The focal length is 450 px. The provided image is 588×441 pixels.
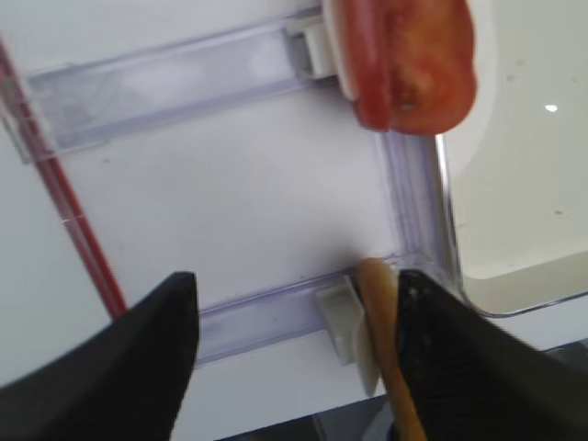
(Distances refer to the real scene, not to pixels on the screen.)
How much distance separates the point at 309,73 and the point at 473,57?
6.4cm

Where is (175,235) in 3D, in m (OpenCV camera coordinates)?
(-0.063, 0.019, 0.237)

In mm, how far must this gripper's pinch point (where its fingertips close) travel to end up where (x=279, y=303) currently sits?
144

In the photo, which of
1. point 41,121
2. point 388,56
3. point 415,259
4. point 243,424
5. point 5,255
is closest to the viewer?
point 388,56

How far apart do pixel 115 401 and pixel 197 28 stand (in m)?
0.173

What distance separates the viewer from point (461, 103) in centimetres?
18.3

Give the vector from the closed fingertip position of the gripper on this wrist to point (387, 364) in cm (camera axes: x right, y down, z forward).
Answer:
(3.8, 4.2, 7.0)

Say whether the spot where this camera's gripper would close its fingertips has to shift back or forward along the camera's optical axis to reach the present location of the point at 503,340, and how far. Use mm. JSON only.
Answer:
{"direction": "back", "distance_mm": 39}

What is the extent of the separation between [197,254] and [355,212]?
0.290ft

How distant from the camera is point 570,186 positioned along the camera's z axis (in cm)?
25.9

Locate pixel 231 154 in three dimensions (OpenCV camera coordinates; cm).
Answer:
(-3.2, -2.3, 22.6)

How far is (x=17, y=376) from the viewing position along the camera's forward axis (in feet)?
0.837

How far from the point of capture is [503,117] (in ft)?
0.783

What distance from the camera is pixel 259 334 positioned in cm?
26.7

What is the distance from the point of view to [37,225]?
225 millimetres

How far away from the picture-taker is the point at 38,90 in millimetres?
203

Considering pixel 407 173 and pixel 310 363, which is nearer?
pixel 407 173

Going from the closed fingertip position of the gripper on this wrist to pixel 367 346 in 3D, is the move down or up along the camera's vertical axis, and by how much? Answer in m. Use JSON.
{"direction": "down", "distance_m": 0.042}

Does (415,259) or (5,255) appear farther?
(415,259)

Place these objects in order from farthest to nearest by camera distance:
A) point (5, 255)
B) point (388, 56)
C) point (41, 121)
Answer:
point (5, 255) > point (41, 121) > point (388, 56)

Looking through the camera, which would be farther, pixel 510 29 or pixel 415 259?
pixel 415 259

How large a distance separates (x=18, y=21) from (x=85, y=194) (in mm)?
80

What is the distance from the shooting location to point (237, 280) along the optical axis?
0.252 meters

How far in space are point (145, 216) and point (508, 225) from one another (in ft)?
0.665

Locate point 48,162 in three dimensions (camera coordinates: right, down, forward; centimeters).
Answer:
(-11.7, -1.8, 21.5)

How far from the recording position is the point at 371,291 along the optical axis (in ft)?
0.649

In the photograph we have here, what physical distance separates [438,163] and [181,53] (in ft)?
0.449
